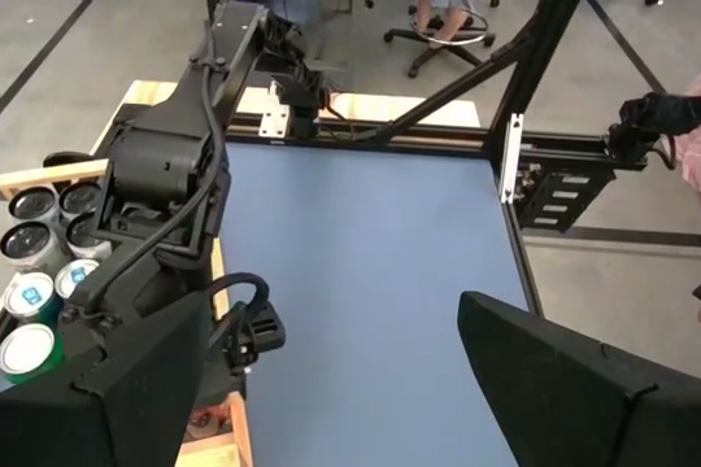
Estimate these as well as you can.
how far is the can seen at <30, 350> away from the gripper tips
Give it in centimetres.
44.3 centimetres
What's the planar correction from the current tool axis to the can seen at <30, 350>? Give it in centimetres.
left: 28.7 centimetres and down: 20.4 centimetres
